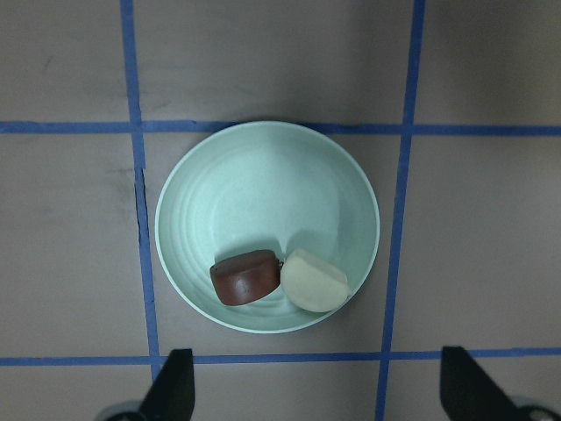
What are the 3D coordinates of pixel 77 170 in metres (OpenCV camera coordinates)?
(-0.195, -0.037, 0.382)

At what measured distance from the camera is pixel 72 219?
39.2cm

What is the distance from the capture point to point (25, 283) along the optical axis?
0.406m

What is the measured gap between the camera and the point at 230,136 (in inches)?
14.12

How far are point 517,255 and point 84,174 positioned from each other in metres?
0.440

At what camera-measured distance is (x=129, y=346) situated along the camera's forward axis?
16.81 inches

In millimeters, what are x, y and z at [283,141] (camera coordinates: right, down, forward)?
(-1, -62, 368)

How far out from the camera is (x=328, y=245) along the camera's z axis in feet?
1.335

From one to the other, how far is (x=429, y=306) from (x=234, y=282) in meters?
0.212

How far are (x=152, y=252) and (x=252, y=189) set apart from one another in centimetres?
11.8

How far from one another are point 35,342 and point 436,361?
16.94 inches

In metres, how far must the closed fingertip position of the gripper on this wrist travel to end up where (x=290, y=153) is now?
0.243

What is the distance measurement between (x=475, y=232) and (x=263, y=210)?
217 mm

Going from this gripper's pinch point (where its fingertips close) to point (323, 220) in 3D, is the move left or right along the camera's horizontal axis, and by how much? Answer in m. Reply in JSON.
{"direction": "right", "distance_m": 0.026}

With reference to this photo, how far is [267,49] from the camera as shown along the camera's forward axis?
0.363 meters

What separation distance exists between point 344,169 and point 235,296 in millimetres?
153

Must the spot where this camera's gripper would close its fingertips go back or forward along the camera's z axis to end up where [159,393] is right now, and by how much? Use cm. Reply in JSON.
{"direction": "back", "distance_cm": 4.5}

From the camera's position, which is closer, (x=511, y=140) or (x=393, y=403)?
(x=511, y=140)

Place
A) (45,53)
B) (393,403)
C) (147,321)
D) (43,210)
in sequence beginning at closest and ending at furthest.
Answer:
(45,53) → (43,210) → (147,321) → (393,403)

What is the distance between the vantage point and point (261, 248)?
1.330 feet

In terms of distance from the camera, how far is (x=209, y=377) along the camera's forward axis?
1.442ft

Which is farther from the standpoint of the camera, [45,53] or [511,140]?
[511,140]

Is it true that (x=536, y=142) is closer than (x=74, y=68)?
No

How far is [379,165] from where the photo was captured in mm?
393

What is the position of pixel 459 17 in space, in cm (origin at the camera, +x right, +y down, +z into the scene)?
(15.8, -17.2, 36.3)

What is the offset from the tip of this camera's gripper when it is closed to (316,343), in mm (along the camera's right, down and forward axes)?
(23, 85, 275)

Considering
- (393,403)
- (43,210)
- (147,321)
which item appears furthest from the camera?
(393,403)
